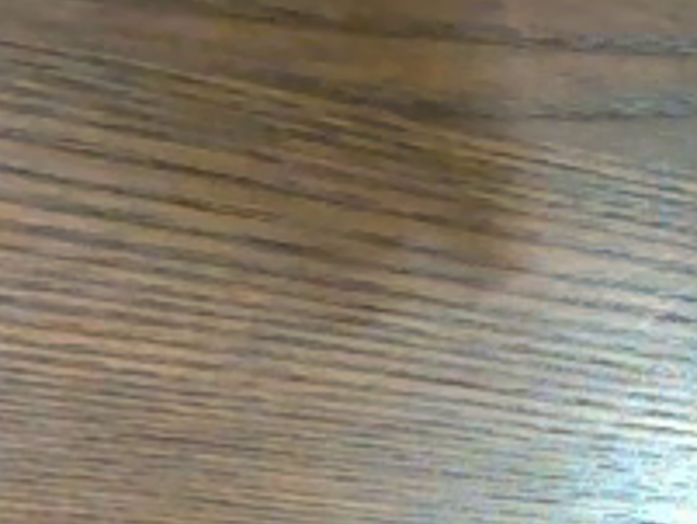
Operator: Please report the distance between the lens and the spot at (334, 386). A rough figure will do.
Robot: ~0.12 m
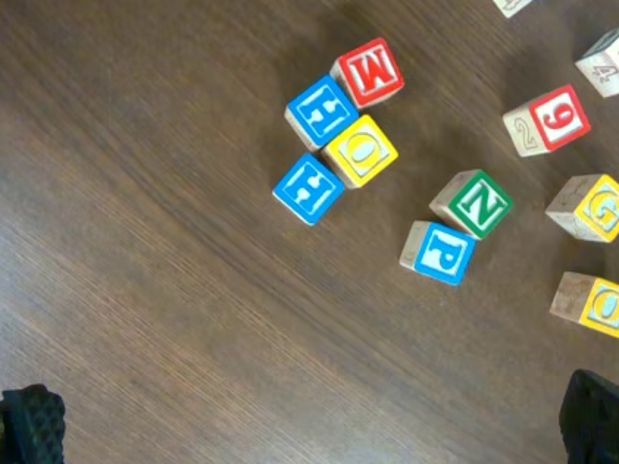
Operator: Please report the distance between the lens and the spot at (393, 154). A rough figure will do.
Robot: ~0.28 m
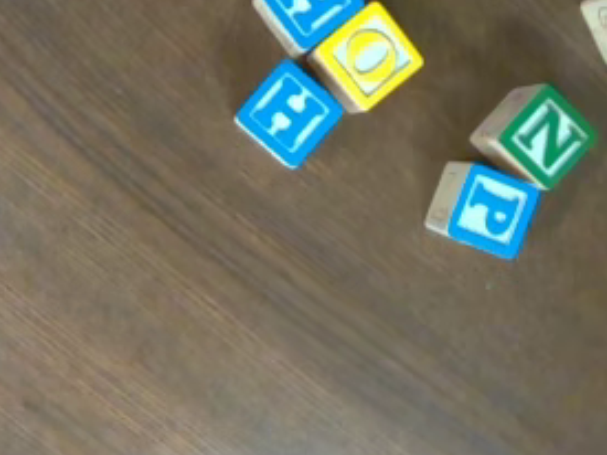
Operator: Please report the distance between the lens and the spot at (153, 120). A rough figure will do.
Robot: ~0.29 m
